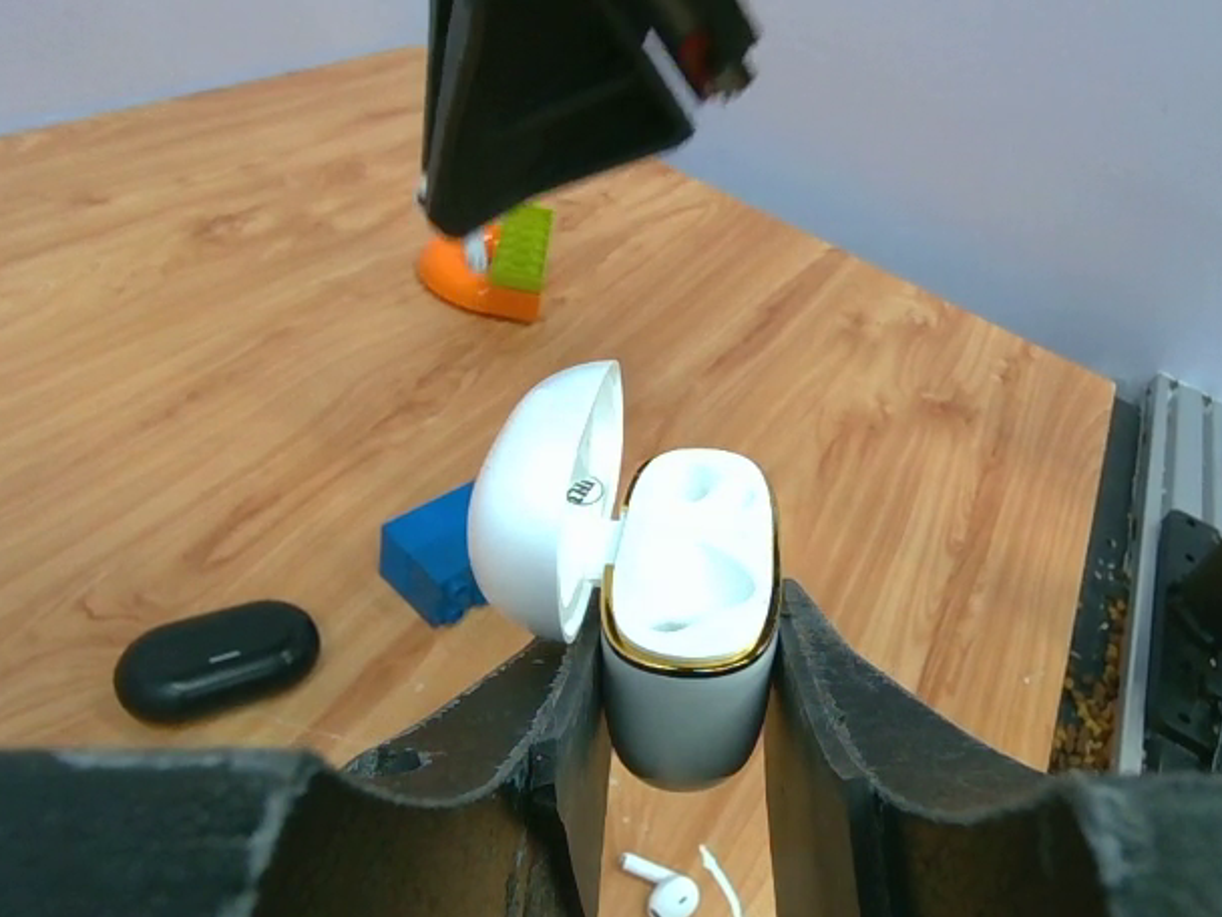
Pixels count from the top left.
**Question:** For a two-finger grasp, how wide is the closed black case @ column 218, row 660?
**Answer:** Something like 3.6 cm.

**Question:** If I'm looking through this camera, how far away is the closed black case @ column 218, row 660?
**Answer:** 30.7 cm from the camera.

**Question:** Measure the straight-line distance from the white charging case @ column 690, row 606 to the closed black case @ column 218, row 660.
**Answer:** 26.7 cm or so.

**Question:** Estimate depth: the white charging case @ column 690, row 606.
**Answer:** Around 10.7 cm.

